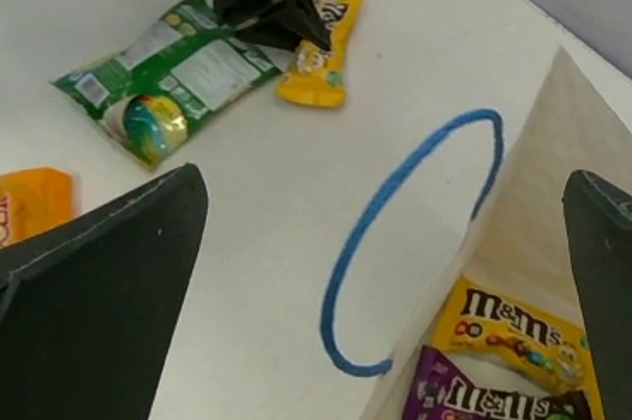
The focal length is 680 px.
(1) Which way, and how far, should the hand shift sideways to be centered on the dark purple wrapper at <488, 410> (cm)? Leave out the unit. Positive means right.
Solution: 5.9
(2) How far does the hand have to reach forward to get level with the dark purple wrapper at <488, 410> (cm)? Leave out the unit.
Solution: 5.1
